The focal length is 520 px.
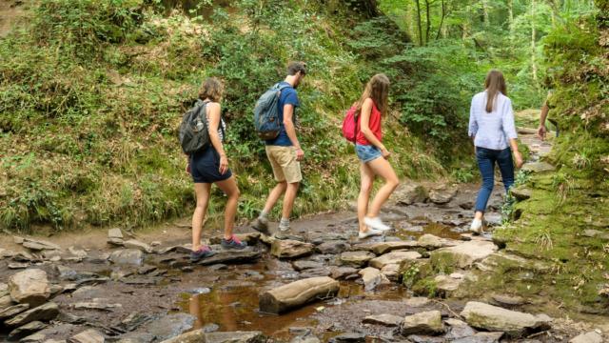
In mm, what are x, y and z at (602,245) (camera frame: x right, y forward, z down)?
(2606, 4566, 644)

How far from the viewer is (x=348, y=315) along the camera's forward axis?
4.70 m

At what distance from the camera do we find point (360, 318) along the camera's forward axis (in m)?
4.61

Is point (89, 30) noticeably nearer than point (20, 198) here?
No

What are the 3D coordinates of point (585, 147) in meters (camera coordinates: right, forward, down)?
(2.76, 5.13, -0.24)

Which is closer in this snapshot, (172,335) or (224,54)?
(172,335)

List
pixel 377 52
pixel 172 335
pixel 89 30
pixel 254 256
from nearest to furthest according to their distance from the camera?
1. pixel 172 335
2. pixel 254 256
3. pixel 89 30
4. pixel 377 52

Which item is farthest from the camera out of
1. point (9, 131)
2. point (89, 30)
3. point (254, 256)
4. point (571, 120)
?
point (89, 30)

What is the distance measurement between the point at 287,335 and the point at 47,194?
16.8 feet

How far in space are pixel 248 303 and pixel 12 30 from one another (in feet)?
27.6

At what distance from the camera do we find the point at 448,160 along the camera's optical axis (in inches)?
521

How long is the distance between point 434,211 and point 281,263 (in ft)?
14.4

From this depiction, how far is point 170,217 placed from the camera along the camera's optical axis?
8.51 metres

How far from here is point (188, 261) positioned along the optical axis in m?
6.66

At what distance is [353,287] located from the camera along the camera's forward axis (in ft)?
18.4

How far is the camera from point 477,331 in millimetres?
4238

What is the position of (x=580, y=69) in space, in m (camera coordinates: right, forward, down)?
(2.88, 5.45, -1.07)

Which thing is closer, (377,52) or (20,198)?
(20,198)

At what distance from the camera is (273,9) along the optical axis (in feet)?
35.3

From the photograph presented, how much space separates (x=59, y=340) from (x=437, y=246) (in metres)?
4.37

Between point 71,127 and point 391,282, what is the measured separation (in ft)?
20.3

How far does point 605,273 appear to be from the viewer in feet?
14.6

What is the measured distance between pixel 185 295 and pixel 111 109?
5105mm
